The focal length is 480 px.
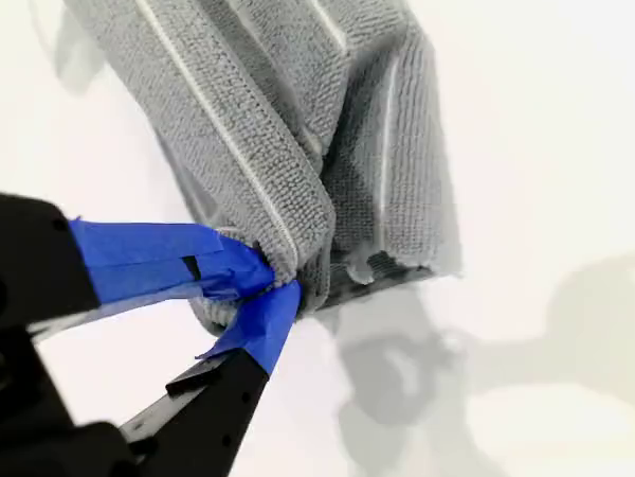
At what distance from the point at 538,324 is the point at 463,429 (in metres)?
0.06

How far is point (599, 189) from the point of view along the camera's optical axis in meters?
0.16

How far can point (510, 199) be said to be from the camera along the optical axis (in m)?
0.18

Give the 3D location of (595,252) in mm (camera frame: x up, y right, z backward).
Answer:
(-5, 98, -168)

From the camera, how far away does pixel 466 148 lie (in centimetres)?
18.0

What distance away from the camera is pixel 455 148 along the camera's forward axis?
0.18 m

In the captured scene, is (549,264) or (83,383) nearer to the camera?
(549,264)

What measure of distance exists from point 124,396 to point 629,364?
260mm

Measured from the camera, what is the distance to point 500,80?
0.17 m

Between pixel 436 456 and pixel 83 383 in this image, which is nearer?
pixel 436 456

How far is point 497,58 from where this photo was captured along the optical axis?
0.17 meters

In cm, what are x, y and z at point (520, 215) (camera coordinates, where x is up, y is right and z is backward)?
(0.8, 7.5, -17.7)

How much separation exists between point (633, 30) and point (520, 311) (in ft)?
0.33

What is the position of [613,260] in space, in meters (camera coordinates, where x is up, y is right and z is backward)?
(-0.008, 0.103, -0.166)

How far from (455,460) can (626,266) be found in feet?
0.35

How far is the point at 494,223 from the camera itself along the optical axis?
7.08 inches

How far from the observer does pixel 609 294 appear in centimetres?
16.9

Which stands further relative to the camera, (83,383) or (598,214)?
(83,383)

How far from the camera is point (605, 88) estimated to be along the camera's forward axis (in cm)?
15.7

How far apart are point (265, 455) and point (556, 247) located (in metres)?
0.17

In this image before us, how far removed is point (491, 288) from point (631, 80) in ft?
0.28
